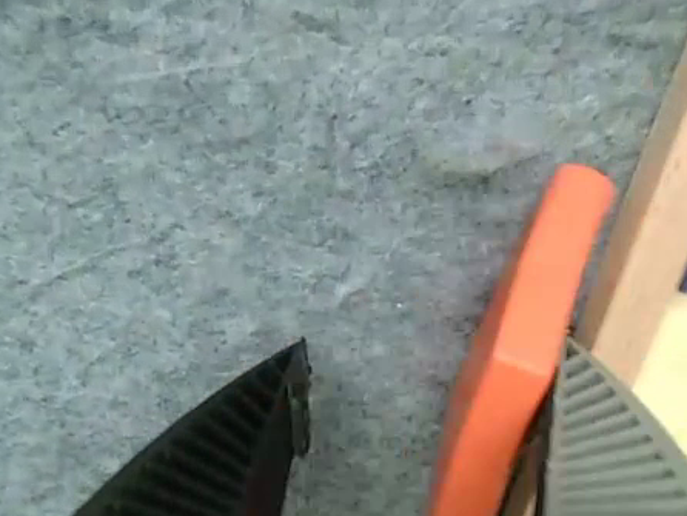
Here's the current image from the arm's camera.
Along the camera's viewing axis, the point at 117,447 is 14 centimetres out.
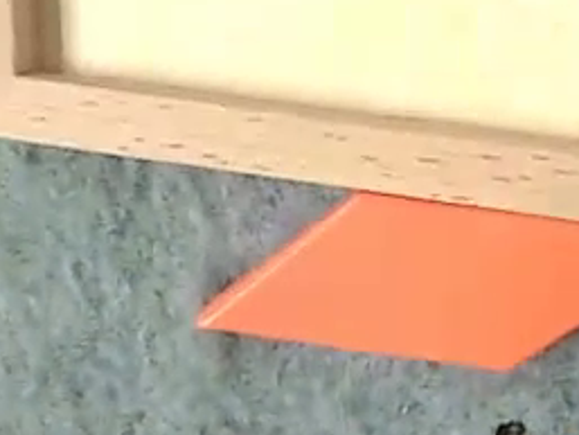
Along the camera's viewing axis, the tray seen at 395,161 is 14 centimetres out.
